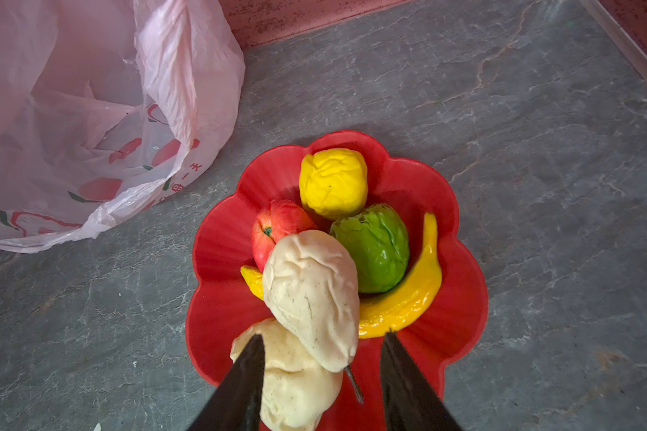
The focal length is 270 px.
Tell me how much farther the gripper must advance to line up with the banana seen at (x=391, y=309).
4 inches.
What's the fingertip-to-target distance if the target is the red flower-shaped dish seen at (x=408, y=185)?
8 inches.
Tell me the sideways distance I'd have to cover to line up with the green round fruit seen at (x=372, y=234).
2 inches right.
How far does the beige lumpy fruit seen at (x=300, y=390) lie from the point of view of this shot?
7 inches.
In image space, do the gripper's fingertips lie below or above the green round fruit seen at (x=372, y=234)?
Below.
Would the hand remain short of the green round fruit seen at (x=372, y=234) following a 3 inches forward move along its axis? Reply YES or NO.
YES.
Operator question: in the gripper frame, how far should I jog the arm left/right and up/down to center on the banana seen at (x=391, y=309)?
2 inches right, 3 inches down.
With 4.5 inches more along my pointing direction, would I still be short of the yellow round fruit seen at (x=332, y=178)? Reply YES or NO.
YES.
